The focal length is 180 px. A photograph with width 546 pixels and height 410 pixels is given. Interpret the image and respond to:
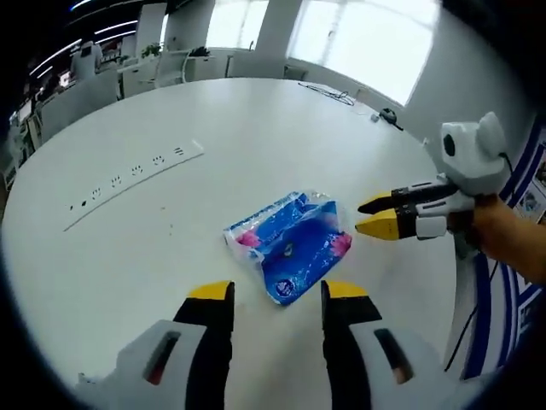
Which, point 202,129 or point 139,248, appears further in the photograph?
point 202,129

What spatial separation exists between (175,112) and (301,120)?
0.37 meters

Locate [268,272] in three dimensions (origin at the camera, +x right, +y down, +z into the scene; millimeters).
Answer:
(-10, 69, 167)

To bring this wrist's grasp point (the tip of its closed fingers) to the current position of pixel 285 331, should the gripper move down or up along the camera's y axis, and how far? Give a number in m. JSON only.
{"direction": "down", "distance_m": 0.074}

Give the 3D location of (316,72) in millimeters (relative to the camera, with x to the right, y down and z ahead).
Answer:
(503, -1691, 1839)

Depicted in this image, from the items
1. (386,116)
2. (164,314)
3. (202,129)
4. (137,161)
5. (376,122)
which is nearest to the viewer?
(164,314)

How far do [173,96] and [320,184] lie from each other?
577 mm

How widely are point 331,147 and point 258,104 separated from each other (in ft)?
0.94

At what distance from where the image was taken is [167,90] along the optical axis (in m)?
0.52

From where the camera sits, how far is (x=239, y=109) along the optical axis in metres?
0.46

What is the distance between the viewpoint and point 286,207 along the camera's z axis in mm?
237

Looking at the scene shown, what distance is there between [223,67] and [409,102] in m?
2.98

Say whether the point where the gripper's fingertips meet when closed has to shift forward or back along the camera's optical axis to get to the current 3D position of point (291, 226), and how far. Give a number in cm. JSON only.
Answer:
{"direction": "forward", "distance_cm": 6.4}

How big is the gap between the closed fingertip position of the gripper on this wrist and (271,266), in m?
0.05

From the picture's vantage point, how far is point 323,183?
1.009 feet

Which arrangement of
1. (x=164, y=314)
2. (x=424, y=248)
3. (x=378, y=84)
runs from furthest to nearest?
(x=378, y=84) > (x=424, y=248) > (x=164, y=314)

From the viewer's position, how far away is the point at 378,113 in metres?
1.23

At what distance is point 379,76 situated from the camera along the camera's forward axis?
1436mm

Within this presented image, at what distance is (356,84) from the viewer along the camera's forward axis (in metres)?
1.65

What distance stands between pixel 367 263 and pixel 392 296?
6.4cm

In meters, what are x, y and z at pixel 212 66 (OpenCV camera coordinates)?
(-1.133, -2.341, 2.264)

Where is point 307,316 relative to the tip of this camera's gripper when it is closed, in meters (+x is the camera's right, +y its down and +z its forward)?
(0.033, 0.065, 0.031)

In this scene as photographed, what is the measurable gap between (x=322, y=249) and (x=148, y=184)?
25.6cm

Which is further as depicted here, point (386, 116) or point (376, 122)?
point (386, 116)

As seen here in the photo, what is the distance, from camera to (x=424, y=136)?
138.9 cm

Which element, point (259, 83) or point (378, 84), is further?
point (378, 84)

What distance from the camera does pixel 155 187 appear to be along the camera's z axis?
8.44 inches
